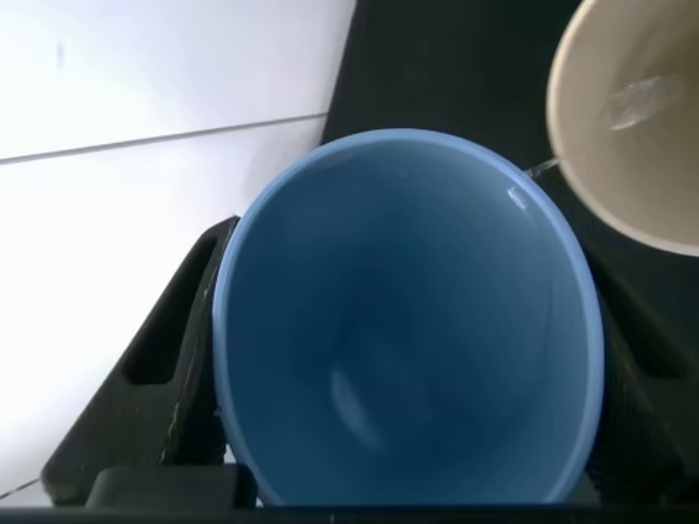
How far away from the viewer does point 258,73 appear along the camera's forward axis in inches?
14.30

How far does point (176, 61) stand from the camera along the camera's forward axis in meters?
0.328

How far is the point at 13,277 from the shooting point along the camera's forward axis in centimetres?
36.2

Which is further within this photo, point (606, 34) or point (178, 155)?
point (178, 155)

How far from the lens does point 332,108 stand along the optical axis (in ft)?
1.216

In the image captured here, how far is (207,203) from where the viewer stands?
0.413m

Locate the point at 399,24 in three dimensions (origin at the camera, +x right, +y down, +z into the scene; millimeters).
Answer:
(31, -146, 287)

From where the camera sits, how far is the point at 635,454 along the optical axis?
73mm

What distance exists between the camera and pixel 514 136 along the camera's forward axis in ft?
0.833

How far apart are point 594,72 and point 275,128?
0.976 ft

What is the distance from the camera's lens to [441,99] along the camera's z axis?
0.284 meters

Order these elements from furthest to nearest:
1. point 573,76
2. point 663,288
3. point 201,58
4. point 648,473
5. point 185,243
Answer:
point 185,243 → point 201,58 → point 663,288 → point 573,76 → point 648,473

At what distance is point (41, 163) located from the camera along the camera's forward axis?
1.056 ft

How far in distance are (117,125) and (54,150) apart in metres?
0.045

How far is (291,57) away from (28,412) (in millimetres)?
428

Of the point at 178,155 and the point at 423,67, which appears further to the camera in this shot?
the point at 178,155

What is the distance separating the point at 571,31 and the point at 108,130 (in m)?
0.312

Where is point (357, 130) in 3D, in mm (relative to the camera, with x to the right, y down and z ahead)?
(6, -99, 353)

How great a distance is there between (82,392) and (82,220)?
0.724 ft

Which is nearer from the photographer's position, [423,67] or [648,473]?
[648,473]

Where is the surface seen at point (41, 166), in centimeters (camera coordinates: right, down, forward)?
(-21.5, -6.7, 32.3)

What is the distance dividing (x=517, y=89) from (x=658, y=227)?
0.450 ft

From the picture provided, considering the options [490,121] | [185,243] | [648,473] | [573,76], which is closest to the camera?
[648,473]
